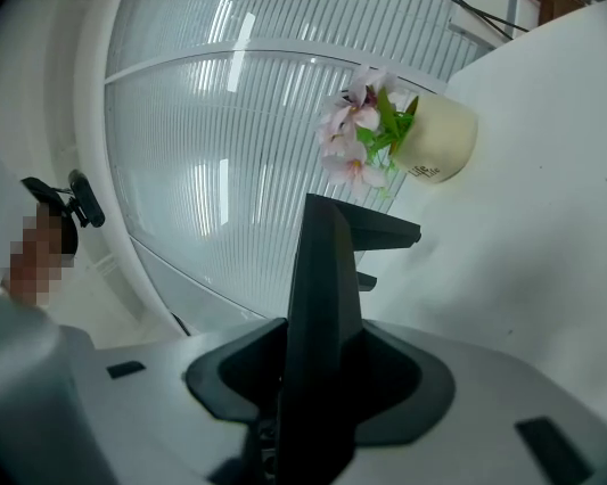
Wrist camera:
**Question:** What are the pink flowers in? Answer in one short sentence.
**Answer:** The pink flowers are in a cream-coloured pot.

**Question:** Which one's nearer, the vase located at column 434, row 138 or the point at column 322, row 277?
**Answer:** the point at column 322, row 277

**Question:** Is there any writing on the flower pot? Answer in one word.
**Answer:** Yes

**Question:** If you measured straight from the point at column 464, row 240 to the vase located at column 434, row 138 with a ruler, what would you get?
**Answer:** about 11.2 centimeters

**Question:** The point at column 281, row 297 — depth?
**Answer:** about 74.3 centimeters

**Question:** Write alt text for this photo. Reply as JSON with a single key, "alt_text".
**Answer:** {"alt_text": "Wide-angle view past a black and grey gripper towards a white surface with a cream pot of pink flowers, in front of a ribbed translucent panel."}

